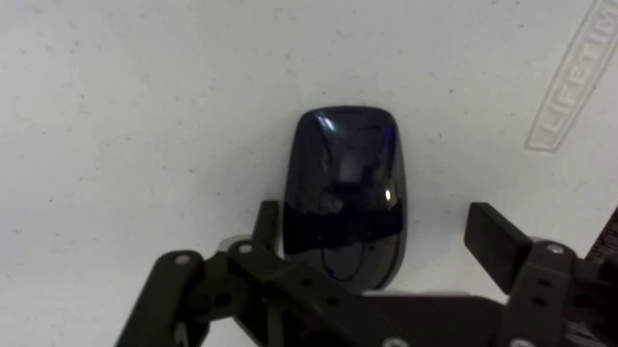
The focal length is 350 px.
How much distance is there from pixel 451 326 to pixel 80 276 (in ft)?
0.530

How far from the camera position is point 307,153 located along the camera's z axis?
0.448 ft

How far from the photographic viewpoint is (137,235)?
0.159 metres

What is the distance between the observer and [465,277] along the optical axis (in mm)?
175

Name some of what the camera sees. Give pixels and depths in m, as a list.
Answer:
- white tabletop (193, 97): 0.139 m
- black computer mouse (344, 164): 0.135 m
- white table (144, 121): 0.141 m

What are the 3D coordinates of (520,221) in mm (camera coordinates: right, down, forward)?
(99, 22, 165)

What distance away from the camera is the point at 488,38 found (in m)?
0.136

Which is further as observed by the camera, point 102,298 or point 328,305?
point 102,298

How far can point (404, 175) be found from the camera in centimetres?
14.6

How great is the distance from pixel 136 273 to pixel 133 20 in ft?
0.360

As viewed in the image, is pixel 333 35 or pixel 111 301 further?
pixel 111 301

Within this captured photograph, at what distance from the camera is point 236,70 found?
136 mm

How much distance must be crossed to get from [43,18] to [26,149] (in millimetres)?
52

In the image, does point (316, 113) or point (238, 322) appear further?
point (316, 113)

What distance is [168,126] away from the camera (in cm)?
14.2

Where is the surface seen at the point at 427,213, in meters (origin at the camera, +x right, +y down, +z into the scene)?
(0.054, 0.017, 0.161)

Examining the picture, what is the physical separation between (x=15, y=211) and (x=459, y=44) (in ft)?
0.642

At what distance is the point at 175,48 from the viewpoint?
13.3cm
